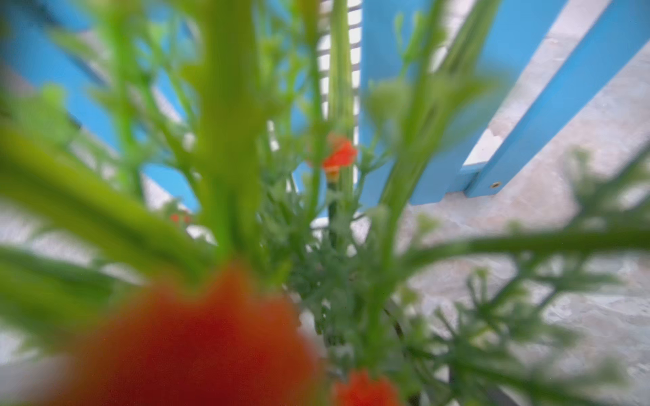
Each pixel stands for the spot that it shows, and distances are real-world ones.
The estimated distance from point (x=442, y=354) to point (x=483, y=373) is 0.044m.
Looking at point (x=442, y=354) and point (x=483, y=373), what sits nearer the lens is point (x=442, y=354).
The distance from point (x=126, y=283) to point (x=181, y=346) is 0.028m.
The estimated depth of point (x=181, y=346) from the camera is 0.062m.
